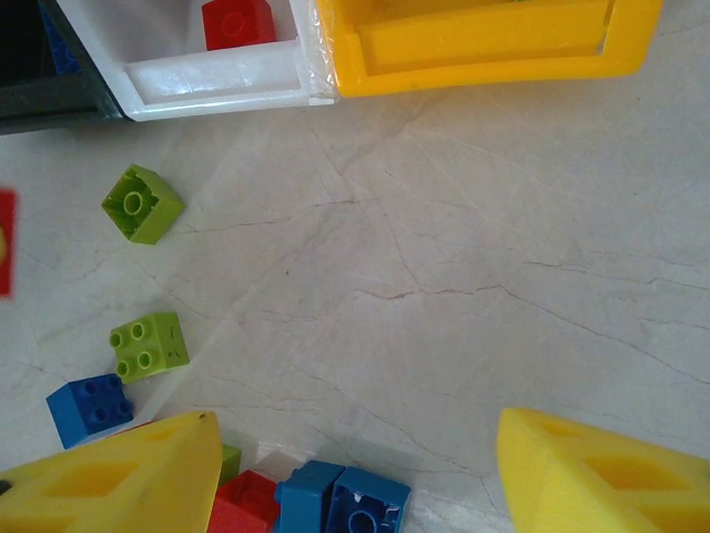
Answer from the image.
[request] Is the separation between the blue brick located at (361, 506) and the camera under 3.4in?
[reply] No
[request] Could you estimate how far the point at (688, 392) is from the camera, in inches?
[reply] I'd say 6.8in.
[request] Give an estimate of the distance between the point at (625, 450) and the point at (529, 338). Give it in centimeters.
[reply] approx 12.7cm
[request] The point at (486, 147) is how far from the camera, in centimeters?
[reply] The depth is 20.3cm.
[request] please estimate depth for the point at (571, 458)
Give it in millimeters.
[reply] Around 68mm.
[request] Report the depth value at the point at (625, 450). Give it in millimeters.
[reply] Somewhere near 70mm.
